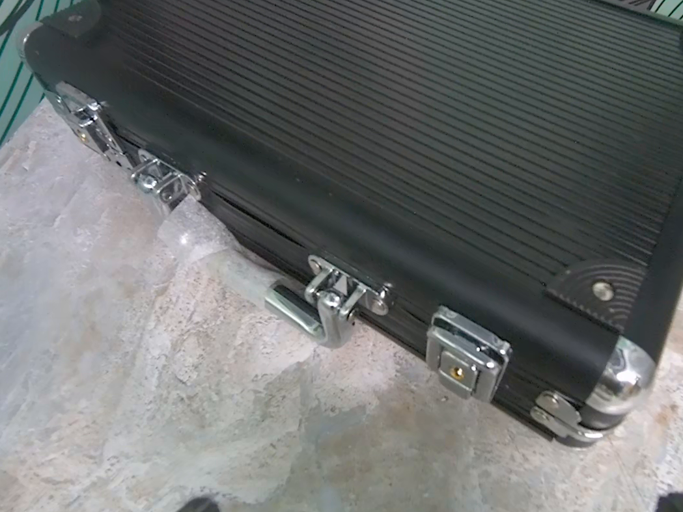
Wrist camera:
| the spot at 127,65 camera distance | 22 cm |
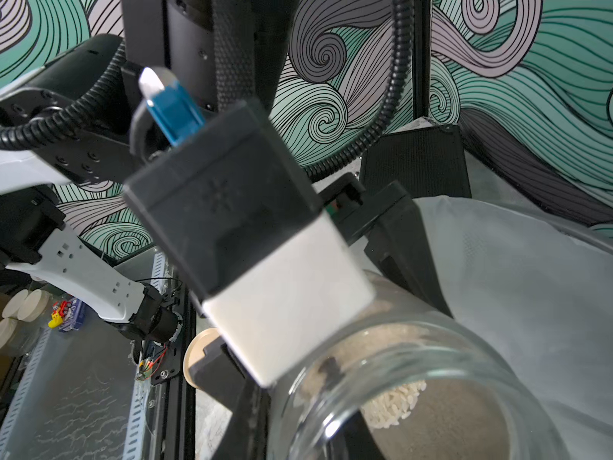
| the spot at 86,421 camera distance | 52 cm |
